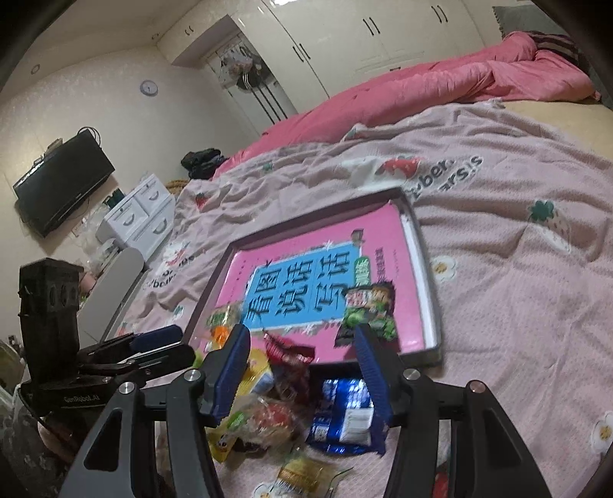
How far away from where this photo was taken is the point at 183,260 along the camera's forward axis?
19.56 inches

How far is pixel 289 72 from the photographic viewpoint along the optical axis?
1.85 metres

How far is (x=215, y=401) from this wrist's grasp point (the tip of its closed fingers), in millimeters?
70

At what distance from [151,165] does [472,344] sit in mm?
2338

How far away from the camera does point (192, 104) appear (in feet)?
6.90

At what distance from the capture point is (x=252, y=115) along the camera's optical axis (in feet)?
9.23

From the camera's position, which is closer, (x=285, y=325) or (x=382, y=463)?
(x=382, y=463)

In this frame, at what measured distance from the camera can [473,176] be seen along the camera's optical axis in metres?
0.22

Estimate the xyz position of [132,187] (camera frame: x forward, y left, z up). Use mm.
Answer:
(1460, 1398, 660)

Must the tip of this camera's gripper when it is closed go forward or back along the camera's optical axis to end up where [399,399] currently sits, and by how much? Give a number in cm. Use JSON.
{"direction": "back", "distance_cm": 6.2}

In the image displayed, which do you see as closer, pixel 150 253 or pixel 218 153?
pixel 150 253

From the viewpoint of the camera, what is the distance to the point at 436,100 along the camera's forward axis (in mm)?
489

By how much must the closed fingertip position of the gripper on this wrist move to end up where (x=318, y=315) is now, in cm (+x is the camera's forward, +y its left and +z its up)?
(11.2, -1.4, -1.3)

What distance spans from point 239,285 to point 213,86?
3.55m

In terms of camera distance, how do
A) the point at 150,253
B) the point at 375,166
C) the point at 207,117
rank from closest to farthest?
the point at 375,166
the point at 150,253
the point at 207,117

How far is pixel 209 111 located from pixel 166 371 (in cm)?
324.7

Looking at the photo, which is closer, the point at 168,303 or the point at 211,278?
the point at 211,278

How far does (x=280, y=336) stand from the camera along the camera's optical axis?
24.6cm

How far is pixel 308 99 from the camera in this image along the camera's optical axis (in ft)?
6.79

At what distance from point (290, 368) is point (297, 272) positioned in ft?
0.59

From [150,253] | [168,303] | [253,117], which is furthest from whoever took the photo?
[253,117]

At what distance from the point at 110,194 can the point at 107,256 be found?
57.8 centimetres

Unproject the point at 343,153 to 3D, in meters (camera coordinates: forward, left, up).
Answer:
(0.491, -0.091, 0.263)

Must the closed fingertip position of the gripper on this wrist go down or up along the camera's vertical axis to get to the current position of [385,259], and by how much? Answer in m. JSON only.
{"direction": "up", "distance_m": 0.046}

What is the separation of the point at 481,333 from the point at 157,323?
20.70 inches

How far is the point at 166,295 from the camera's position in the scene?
0.45m

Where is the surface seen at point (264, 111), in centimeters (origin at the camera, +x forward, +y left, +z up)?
(276.1, 55.0, 220.8)
